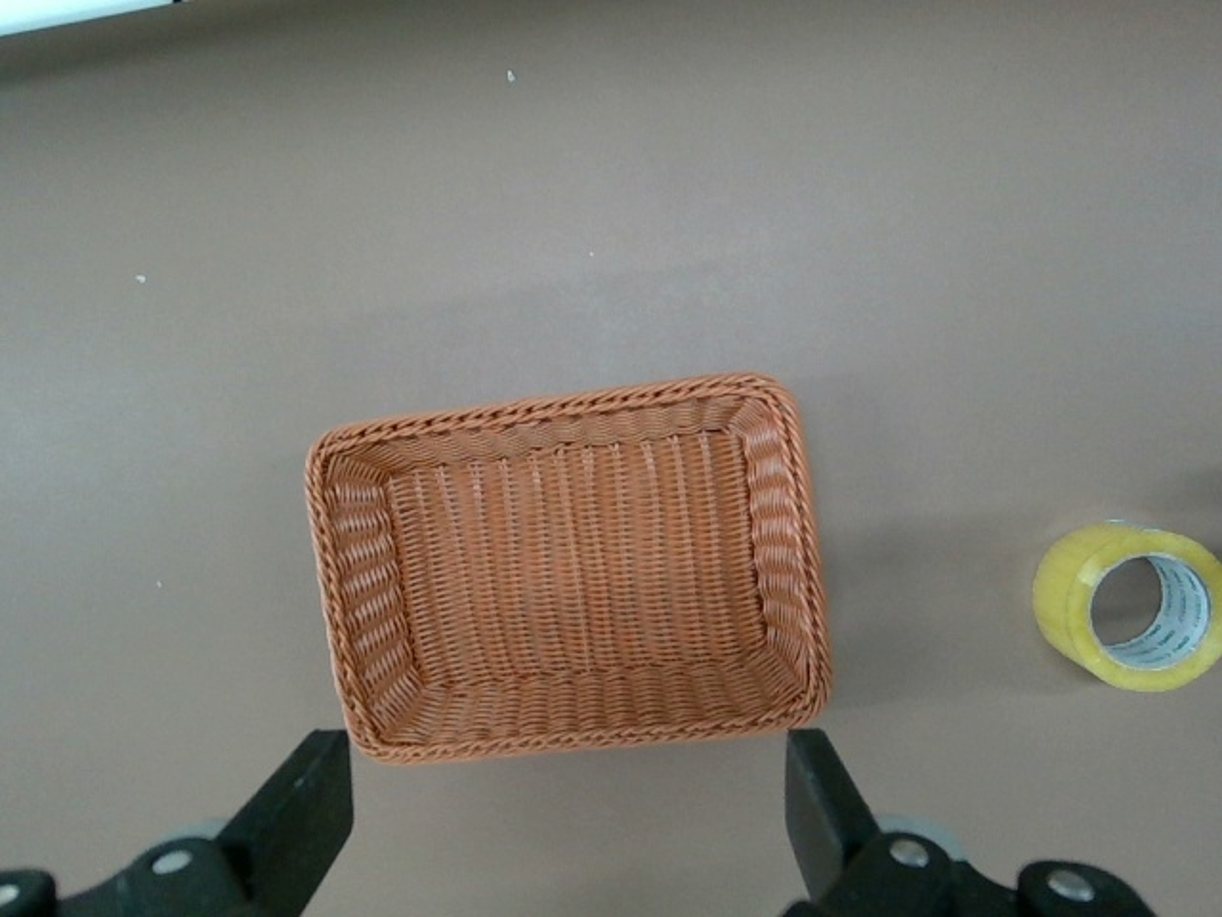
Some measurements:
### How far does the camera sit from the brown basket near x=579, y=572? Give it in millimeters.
About 553 millimeters.

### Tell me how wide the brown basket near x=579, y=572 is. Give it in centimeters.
It measures about 23.6 centimeters.

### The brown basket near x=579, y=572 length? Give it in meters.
Looks like 0.331 meters.

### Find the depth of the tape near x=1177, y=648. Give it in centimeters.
That's 51.3 centimeters.

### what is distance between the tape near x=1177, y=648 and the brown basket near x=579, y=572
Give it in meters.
It's about 0.424 meters.

